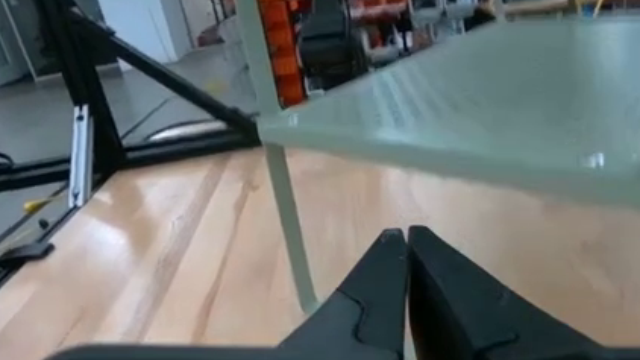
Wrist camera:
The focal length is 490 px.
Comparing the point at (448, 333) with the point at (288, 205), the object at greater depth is the point at (288, 205).
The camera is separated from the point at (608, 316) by 31.3cm.
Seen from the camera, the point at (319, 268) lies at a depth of 43.9cm.
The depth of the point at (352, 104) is 31.5cm.
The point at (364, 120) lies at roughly 27.8cm from the camera.
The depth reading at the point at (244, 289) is 43.3cm.
